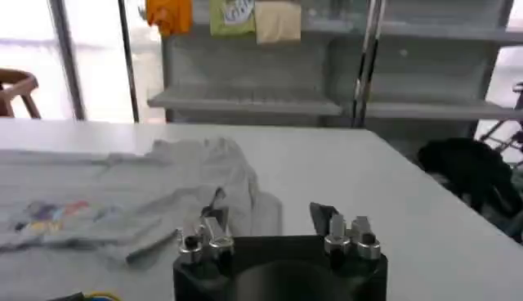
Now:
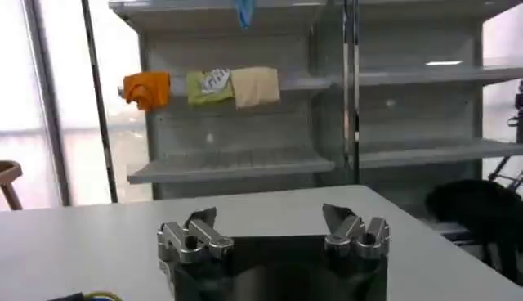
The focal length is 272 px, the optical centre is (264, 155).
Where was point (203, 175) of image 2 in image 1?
[218, 106]
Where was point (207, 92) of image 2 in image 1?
[229, 23]
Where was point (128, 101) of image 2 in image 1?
[150, 24]
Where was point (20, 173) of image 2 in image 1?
[36, 85]
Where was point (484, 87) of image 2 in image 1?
[500, 49]
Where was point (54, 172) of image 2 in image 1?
[67, 88]
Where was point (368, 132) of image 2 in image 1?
[379, 81]
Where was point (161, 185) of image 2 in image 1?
[174, 109]
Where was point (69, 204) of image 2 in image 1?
[82, 117]
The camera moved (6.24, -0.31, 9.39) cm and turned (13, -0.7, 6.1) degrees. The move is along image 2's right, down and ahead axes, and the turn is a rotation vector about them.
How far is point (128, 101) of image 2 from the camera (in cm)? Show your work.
In image 1: (150, 24)
Lens distortion: small
With the camera's turn undone = (150, 24) rotated by (-13, 0.7, -6.1) degrees = (153, 105)
Parallax in x = 153 - 128 = 25 px
Pixels from centre = 153 - 264 = -111 px
Depth = (focal length * move right - pixels from centre * move ahead) / parallax = (272 * 6.24 - (-111) * 9.39) / 25 = (1697.28 - (-1042.29)) / 25 = 2739.57 / 25 = 109.6 cm
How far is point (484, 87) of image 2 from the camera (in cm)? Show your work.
In image 1: (500, 49)
Lens distortion: small
With the camera's turn undone = (500, 49) rotated by (-13, 0.7, -6.1) degrees = (481, 92)
Parallax in y = 92 - 87 = 5 px, too small to triangulate
Depth by eye ≈ 154.0 cm
